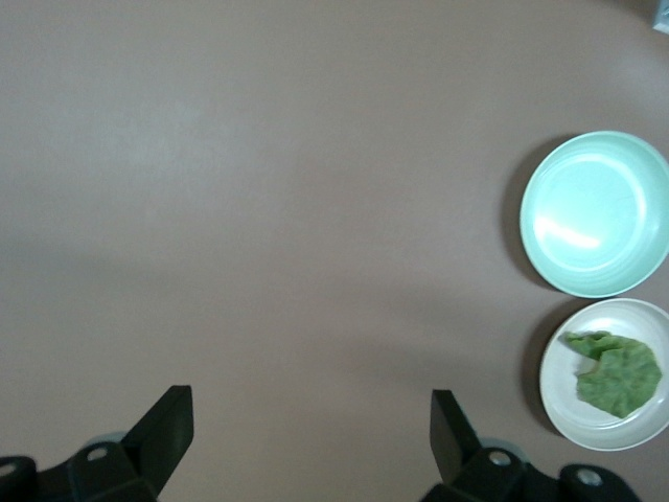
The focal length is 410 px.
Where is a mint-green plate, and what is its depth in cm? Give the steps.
Pixel: (596, 199)
Edge pixels: (594, 132), (594, 297)
Size in the image = 297 - 132 = 165 px
Physical size: about 19.8 cm
Depth = focal length * physical size / size in the image = 410 * 19.8 / 165 = 49.2 cm
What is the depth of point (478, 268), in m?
0.50
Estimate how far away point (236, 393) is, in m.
0.50
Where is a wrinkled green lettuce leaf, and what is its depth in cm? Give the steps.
Pixel: (623, 381)
Edge pixels: (592, 404), (622, 336)
Size in the image = sqrt((622 - 592)^2 + (404 - 336)^2) = 74 px
Physical size: about 9.5 cm
Depth = focal length * physical size / size in the image = 410 * 9.5 / 74 = 52.6 cm
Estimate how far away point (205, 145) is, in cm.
46.7
